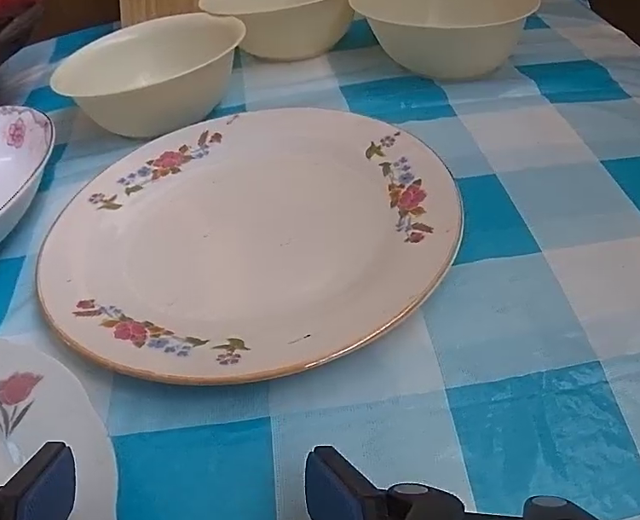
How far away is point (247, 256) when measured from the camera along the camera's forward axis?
25.4 centimetres

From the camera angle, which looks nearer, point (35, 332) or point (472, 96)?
point (35, 332)

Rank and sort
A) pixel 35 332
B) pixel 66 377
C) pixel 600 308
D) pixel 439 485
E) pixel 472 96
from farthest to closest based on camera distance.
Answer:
pixel 472 96, pixel 35 332, pixel 600 308, pixel 66 377, pixel 439 485

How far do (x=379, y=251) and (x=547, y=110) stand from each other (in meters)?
0.156

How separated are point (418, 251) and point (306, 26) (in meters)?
0.208

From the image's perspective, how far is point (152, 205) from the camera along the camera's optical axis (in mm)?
285

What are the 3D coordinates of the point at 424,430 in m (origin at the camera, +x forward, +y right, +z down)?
(0.189, 0.033, 0.051)

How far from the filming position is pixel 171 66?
0.387 meters

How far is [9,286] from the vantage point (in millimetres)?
267

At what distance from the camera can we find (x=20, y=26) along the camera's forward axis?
0.351 metres

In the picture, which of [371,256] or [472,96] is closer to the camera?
[371,256]

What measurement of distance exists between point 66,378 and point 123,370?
20mm

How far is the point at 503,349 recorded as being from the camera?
21.0 cm

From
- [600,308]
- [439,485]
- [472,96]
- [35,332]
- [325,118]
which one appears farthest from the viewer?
[472,96]

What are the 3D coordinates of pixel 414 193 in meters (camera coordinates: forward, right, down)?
(0.260, 0.039, -0.028)

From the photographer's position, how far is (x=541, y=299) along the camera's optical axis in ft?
0.738

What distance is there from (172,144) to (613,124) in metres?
0.233

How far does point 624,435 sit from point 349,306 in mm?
102

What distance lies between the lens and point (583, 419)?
0.185 metres

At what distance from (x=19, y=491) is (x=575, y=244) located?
0.732 ft

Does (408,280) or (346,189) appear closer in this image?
(408,280)

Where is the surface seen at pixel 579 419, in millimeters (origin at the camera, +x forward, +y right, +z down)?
(185, 84, 47)

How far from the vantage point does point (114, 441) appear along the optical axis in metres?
0.196
